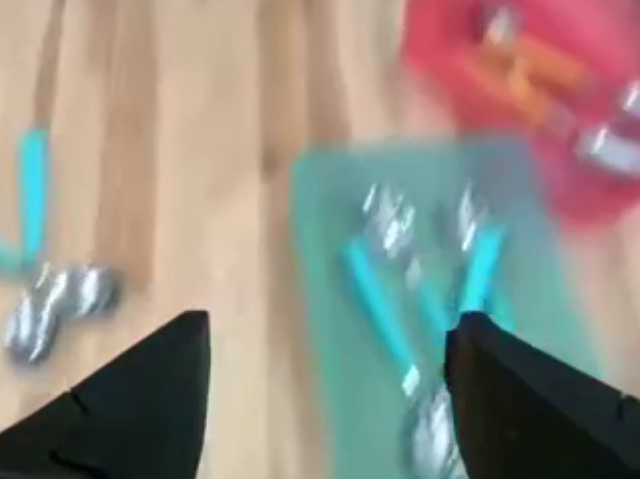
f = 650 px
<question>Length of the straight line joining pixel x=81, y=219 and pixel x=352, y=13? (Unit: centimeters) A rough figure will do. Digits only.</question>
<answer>32</answer>
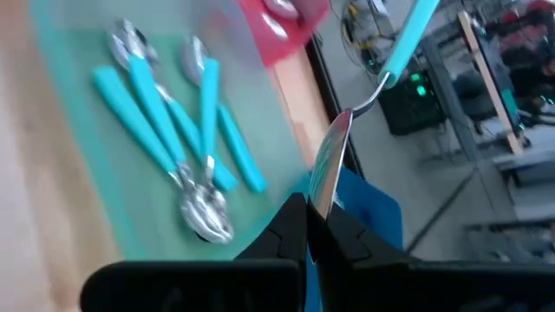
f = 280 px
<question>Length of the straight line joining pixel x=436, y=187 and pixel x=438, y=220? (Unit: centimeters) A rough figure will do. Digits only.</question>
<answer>44</answer>
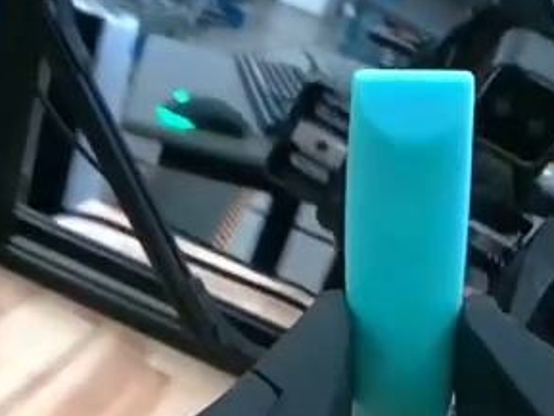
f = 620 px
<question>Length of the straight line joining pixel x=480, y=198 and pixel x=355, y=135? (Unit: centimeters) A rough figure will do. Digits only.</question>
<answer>21</answer>
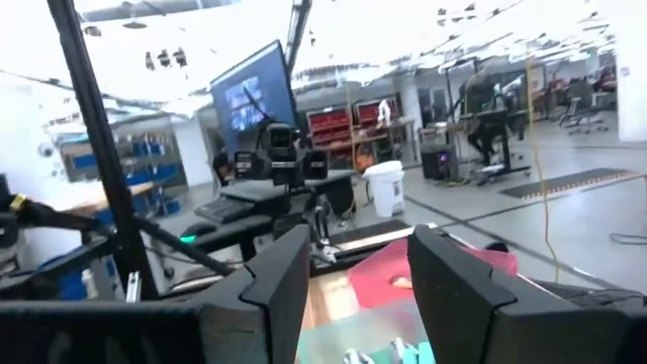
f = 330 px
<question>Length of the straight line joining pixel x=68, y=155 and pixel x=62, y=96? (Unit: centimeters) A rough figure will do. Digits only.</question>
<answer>70</answer>
